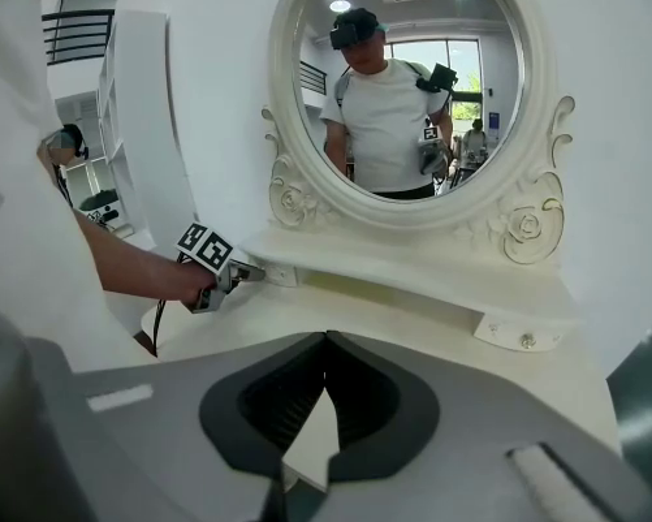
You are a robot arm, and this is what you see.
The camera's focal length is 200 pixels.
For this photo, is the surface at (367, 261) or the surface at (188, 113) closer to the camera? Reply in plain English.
The surface at (367, 261) is closest.

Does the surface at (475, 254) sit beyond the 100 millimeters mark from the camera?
yes

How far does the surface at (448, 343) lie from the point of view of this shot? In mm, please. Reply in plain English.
312 millimeters.

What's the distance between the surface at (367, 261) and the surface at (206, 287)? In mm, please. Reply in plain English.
It comes to 320 millimeters.

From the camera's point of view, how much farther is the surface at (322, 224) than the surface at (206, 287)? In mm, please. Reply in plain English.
That's about 141 millimeters.

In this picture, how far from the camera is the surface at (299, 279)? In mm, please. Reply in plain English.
I'd estimate 484 millimeters.

